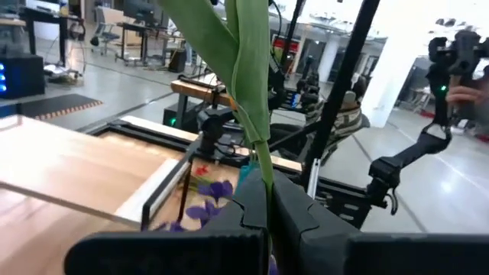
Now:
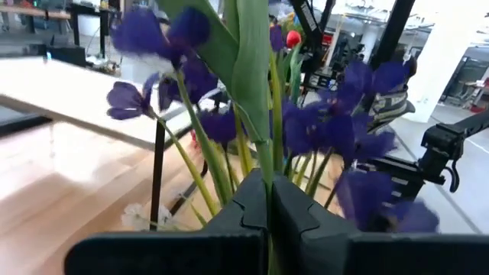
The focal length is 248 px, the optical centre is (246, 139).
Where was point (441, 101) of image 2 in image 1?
[395, 106]
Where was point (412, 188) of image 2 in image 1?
[362, 212]
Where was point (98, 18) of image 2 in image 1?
[57, 26]
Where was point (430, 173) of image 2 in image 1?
[375, 198]
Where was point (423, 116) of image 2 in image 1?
[380, 122]
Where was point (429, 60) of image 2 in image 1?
[384, 70]
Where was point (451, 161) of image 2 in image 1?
[391, 189]
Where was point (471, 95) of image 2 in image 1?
[420, 101]
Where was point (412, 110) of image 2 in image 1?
[367, 125]
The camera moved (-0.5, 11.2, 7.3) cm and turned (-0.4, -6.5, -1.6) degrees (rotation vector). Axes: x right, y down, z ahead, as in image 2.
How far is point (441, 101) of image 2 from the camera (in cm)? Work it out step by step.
Match in image 1: (395, 106)
Lens distortion: small
Without the rotation = (395, 106) rotated by (0.4, 6.5, 1.6) degrees = (437, 106)
Shift in y = 106 − 101 = 5 px, too small to triangulate
Estimated depth ≈ 479.6 cm
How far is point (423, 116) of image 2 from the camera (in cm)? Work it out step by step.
Match in image 1: (380, 122)
Lens distortion: small
Without the rotation = (380, 122) rotated by (0.4, 6.5, 1.6) degrees = (419, 123)
Shift in y = 123 − 116 = 7 px, too small to triangulate
Estimated depth ≈ 475.2 cm
